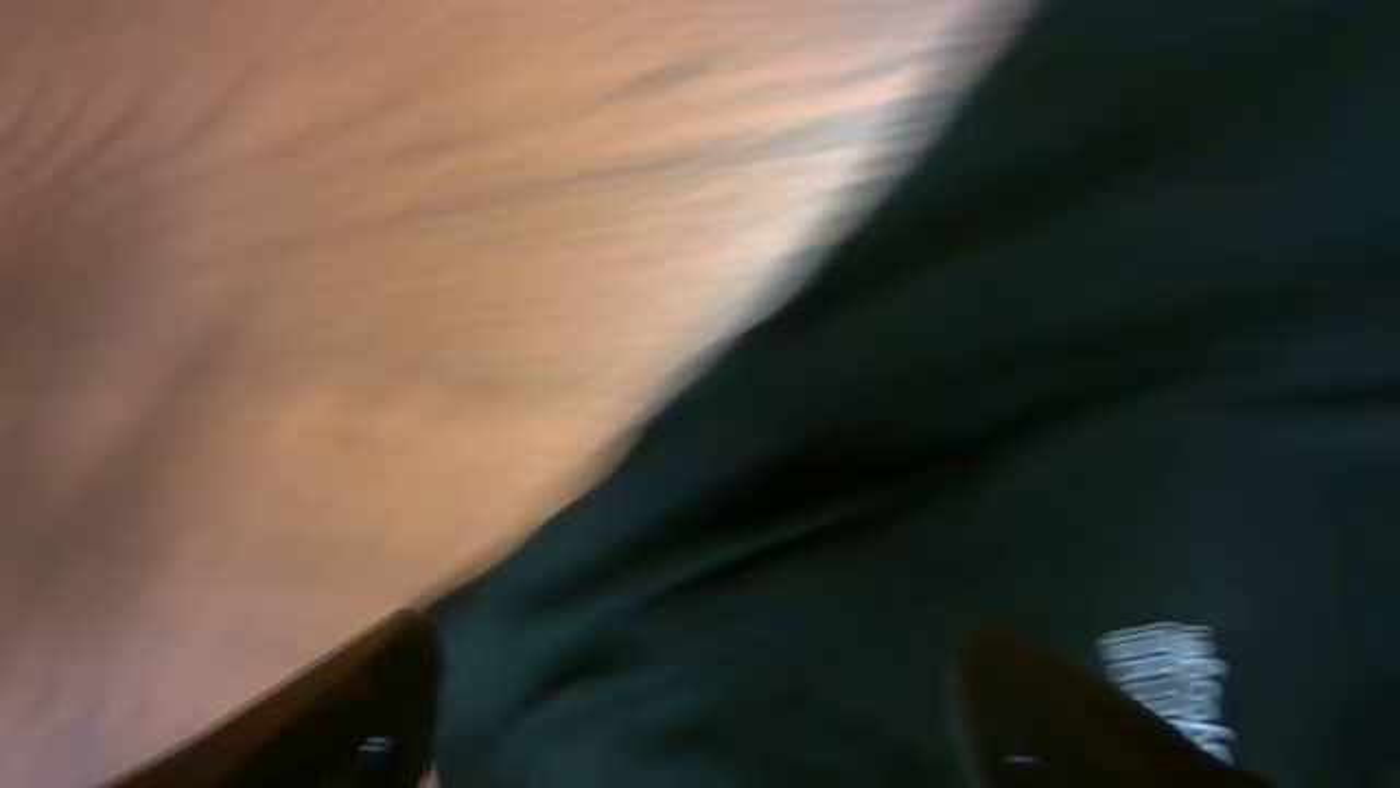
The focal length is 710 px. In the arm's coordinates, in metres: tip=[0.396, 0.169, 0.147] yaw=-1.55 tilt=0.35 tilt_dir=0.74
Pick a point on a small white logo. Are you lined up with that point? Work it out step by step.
Small white logo: at (1169, 670)
Going straight down, the gripper lands at: (800, 420)
Offset right in the picture ≈ 0.119 m
Offset up in the picture ≈ -0.074 m
Picture right, in the arm's axes = (cos(yaw), sin(yaw)) = (cos(-1.55), sin(-1.55)) = (0.021, -1.000)
Picture up, in the arm's axes = (-sin(yaw), cos(yaw)) = (1.000, 0.021)
Move = offset right × picture right + offset up × picture up = 0.119 × (0.021, -1.000) + (-0.074) × (1.000, 0.021) = (-0.072, -0.121) m
Goal = tip + move = (0.396, 0.169) + (-0.072, -0.121) = (0.324, 0.048) m
Length of the move = √((-0.072)² + (-0.121)²) = 0.141 m
Lined up (within 0.02 m)? 0.141 ≥ 0.02, so no
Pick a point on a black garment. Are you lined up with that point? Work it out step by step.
Black garment: at (1046, 427)
Going straight down, the gripper lands at: (800, 420)
Offset right in the picture ≈ 0.077 m
Offset up in the picture ≈ 0.002 m
Picture right, in the arm's axes = (cos(yaw), sin(yaw)) = (cos(-1.55), sin(-1.55)) = (0.021, -1.000)
Picture up, in the arm's axes = (-sin(yaw), cos(yaw)) = (1.000, 0.021)
Move = offset right × picture right + offset up × picture up = 0.077 × (0.021, -1.000) + 0.002 × (1.000, 0.021) = (0.004, -0.077) m
Goal = tip + move = (0.396, 0.169) + (0.004, -0.077) = (0.400, 0.092) m
Length of the move = √(0.004² + (-0.077)²) = 0.077 m
Lined up (within 0.02 m)? 0.077 ≥ 0.02, so no
